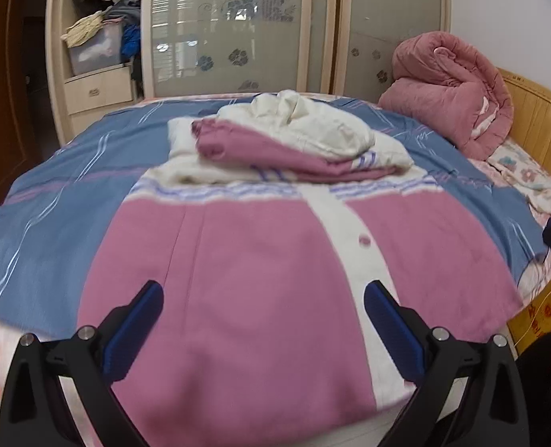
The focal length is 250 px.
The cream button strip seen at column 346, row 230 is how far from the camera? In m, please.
I'd estimate 0.277 meters.
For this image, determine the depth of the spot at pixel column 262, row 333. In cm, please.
17.8 centimeters, roughly.
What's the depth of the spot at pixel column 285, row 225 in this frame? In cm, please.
Around 26.3 centimeters.
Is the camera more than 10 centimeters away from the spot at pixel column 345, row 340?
Yes.
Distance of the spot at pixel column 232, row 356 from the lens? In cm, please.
It's 16.3 centimeters away.
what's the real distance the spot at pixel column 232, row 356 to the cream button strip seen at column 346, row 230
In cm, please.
About 18.5 centimeters, straight-line.
